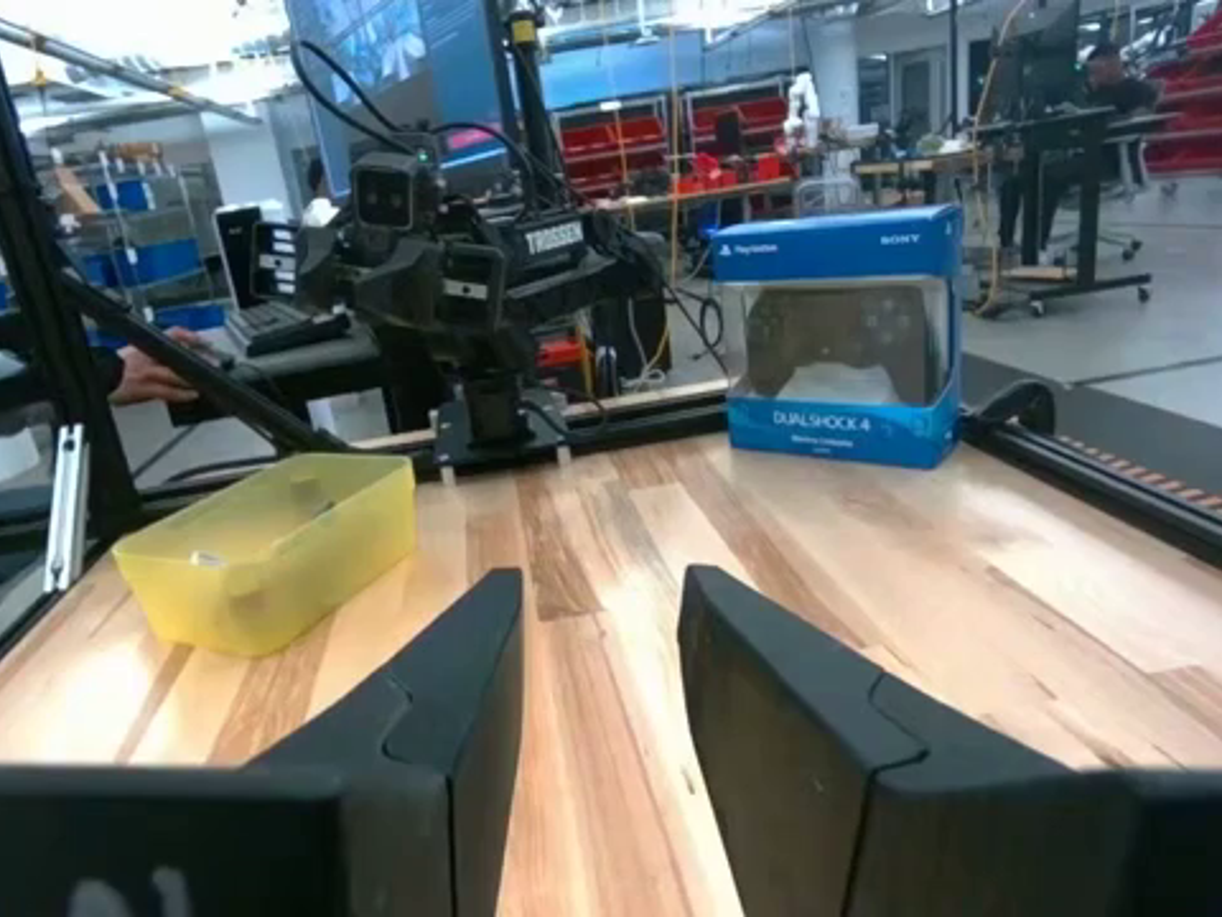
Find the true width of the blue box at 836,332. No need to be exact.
16 cm
